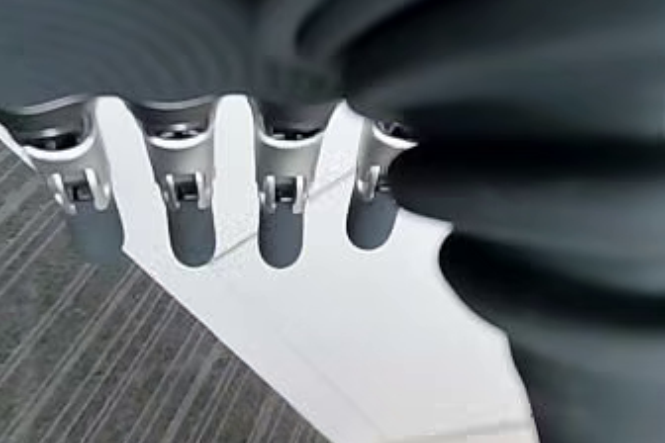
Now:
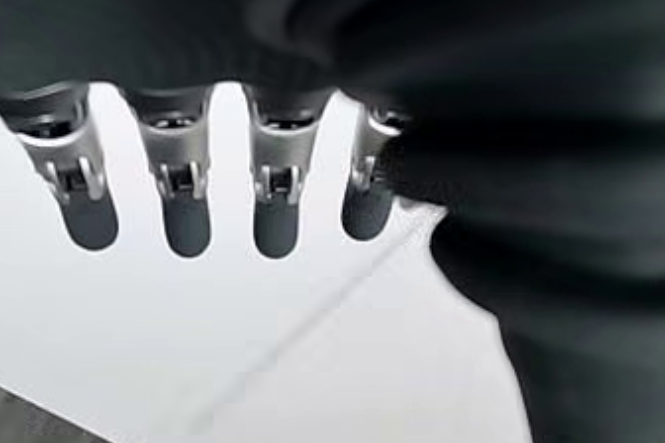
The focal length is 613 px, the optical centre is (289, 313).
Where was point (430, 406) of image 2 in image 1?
[437, 300]
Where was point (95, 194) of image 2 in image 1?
on the gripper
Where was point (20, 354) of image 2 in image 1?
hidden
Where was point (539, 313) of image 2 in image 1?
on the gripper
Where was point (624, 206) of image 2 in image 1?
on the gripper
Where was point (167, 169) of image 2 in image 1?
on the gripper
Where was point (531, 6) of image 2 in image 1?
on the gripper
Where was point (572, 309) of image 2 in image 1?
on the gripper
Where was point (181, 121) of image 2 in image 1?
on the gripper
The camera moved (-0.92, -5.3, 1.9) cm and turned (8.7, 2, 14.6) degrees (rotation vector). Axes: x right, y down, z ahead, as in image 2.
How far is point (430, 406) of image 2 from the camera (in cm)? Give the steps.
Match in image 1: (437, 300)
Lens distortion: small
Without the rotation = (437, 300) rotated by (-8.7, -2, -14.6) degrees = (419, 358)
Parallax in y = 358 - 406 = -48 px
Pixels from centre = 358 - 313 = 45 px
Depth = (focal length · move down - pixels from centre · move ahead) / parallax = (613 · (-5.3) - 45 · 1.9) / (-48) = (-3248.9 - 85.5) / (-48) = -3334.4 / (-48) = 69.5 cm
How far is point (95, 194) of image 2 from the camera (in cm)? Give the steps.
Match in image 1: it moves with the camera, so can't triangulate
Depth by eye ≈ 15.6 cm
